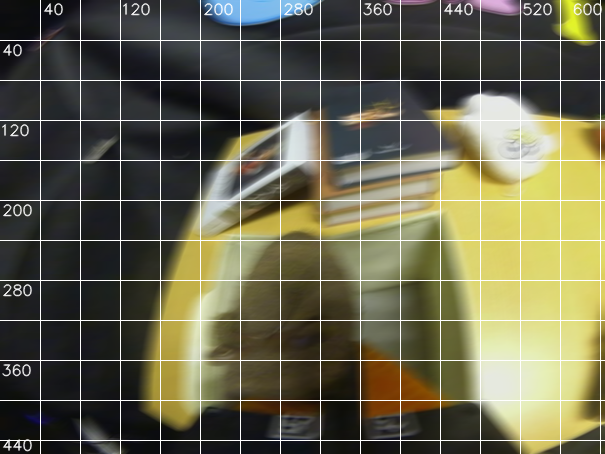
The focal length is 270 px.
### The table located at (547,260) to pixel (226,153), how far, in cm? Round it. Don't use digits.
seventy-seven centimetres

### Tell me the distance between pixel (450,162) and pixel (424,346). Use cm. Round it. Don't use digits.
twenty-seven centimetres

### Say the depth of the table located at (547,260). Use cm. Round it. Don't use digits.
twenty-six centimetres

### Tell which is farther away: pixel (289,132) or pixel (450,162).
pixel (289,132)

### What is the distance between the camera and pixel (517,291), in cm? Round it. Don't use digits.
twenty-six centimetres

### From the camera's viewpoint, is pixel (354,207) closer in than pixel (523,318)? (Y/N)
N

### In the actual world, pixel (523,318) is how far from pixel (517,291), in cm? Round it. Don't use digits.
four centimetres

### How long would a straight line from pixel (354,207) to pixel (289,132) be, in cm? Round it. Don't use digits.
twenty centimetres

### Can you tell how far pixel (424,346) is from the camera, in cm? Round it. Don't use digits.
twenty-six centimetres

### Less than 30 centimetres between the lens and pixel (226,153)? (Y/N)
N

